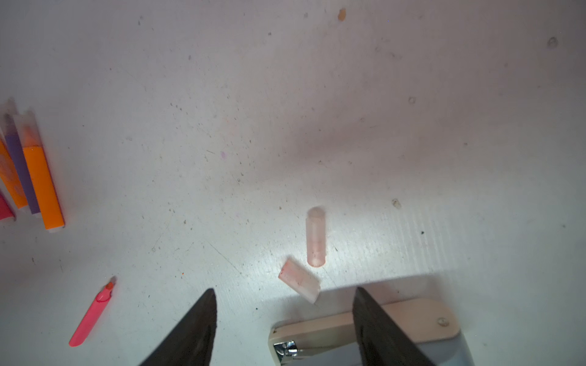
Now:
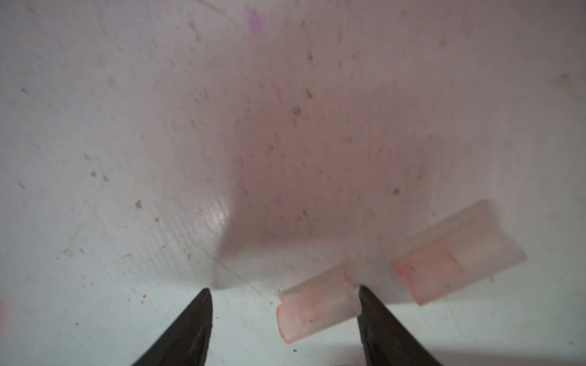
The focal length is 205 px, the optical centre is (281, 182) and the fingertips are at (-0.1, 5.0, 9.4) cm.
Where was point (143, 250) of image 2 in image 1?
[184, 245]
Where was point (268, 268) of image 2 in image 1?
[237, 251]
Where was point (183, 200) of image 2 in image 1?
[201, 218]
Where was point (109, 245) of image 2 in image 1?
[171, 244]
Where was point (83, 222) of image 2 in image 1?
[162, 232]
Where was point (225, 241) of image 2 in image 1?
[218, 237]
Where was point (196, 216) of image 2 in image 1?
[206, 225]
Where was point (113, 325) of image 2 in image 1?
[165, 296]
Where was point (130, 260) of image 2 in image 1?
[179, 251]
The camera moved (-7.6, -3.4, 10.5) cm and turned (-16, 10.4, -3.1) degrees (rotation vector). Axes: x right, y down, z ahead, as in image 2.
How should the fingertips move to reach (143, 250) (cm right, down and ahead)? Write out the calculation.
Match in image 1: (184, 245)
Lens distortion: small, but non-square pixels can throw off triangulation
Depth by eye ≈ 9.7 cm
Right of the camera ≈ -6.5 cm
Down from the camera ≈ 3.0 cm
From the fingertips = (right, down, depth) - fingertips = (-6.5, 3.0, 9.7) - (-0.1, 5.0, 9.4) = (-6.4, -2.0, 0.3) cm
Between the fingers? no
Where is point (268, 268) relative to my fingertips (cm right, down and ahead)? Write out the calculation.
Match in image 1: (237, 251)
Lens distortion: small
With the camera's turn undone = (237, 251) rotated by (16, -10.4, 3.1) degrees = (197, 190)
Disparity in y = 190 - 268 = -78 px
Pixels from centre = 190 - 182 = 8 px
Depth = (focal length × move down - pixels from centre × move ahead) / disparity = (205 × (-3.4) - 8 × 10.5) / (-78) = (-697 - 84) / (-78) = -781 / (-78) = 10.0 cm
Right of the camera ≈ -0.6 cm
Down from the camera ≈ 3.9 cm
From the fingertips = (right, down, depth) - fingertips = (-0.6, 3.9, 10.0) - (-0.1, 5.0, 9.4) = (-0.5, -1.1, 0.6) cm
Between the fingers? maybe
